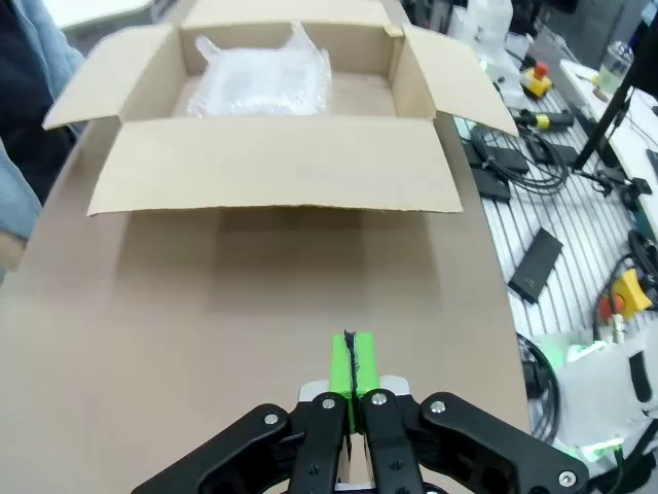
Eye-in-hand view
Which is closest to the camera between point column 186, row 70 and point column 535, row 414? point column 535, row 414
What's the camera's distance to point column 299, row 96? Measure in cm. around 44.4 centimeters
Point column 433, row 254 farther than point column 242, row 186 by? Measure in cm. around 10.2 centimeters
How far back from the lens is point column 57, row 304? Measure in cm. around 34.2 centimeters
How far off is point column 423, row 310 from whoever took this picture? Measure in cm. around 36.9 centimeters
